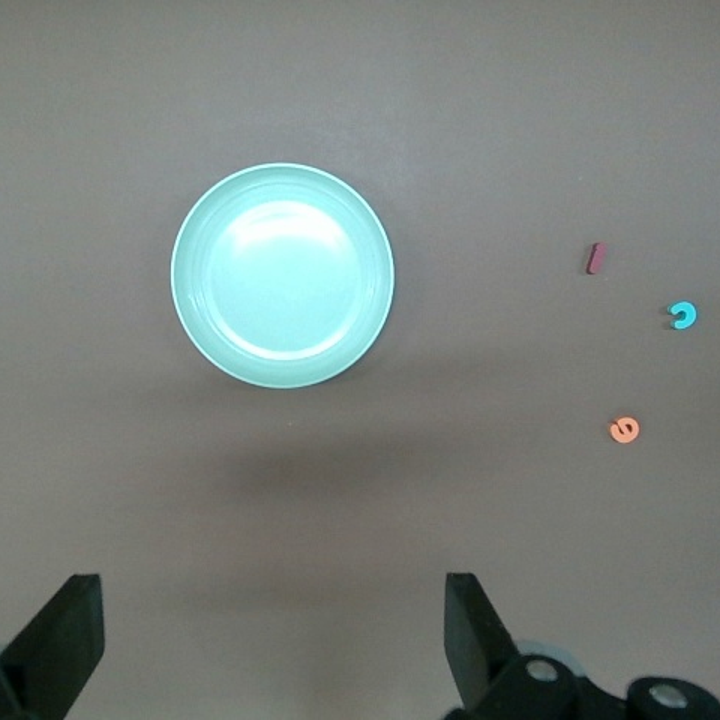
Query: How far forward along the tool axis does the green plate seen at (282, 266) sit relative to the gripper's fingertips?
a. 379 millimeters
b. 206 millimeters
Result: a
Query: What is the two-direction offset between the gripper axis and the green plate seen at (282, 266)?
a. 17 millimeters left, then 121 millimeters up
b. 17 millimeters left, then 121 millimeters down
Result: a
